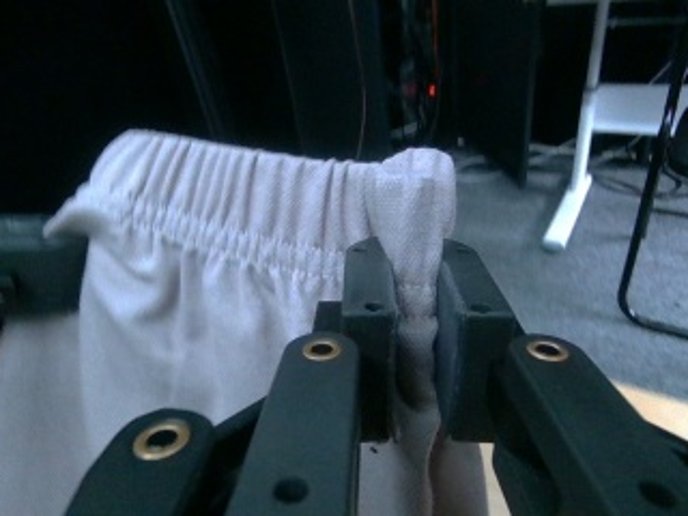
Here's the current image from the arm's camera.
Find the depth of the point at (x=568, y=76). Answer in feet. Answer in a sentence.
The z-distance from the camera to the point at (x=568, y=76) is 5.5 feet.
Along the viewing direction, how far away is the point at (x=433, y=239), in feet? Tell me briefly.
The point at (x=433, y=239) is at a depth of 0.3 feet.
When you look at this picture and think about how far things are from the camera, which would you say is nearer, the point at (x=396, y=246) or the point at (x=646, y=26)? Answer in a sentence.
The nearer to the camera, of the point at (x=396, y=246) and the point at (x=646, y=26), is the point at (x=396, y=246).
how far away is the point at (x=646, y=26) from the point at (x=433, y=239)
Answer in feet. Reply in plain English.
Straight-line distance, the point at (x=433, y=239) to the point at (x=646, y=26): 6.0 feet.
